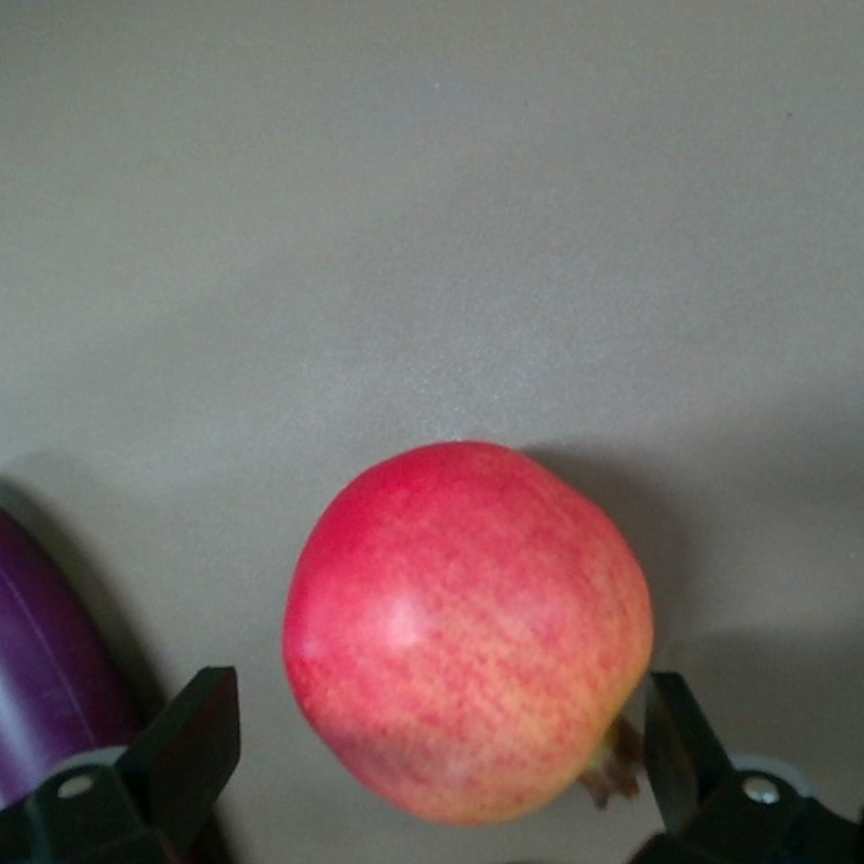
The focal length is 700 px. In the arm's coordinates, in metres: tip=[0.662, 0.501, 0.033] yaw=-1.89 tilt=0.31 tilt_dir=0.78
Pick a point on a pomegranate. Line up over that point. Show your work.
Pomegranate: at (467, 630)
Where the gripper would land: (448, 688)
Error right in the picture ~ 0.014 m
Error up in the picture ~ 0.021 m
Picture right, in the arm's axes = (cos(yaw), sin(yaw)) = (cos(-1.89), sin(-1.89)) = (-0.314, -0.949)
Picture up, in the arm's axes = (-sin(yaw), cos(yaw)) = (0.949, -0.314)
Move = error right * picture right + error up * picture up = 0.014 * (-0.314, -0.949) + 0.021 * (0.949, -0.314) = (0.016, -0.020) m
Target = tip + move = (0.662, 0.501) + (0.016, -0.020) = (0.678, 0.481) m
Length of the move = sqrt(0.016**2 + (-0.020)**2) = 0.026 m
Lined up to begin with (within 0.02 m)? 0.026 >= 0.02, so no
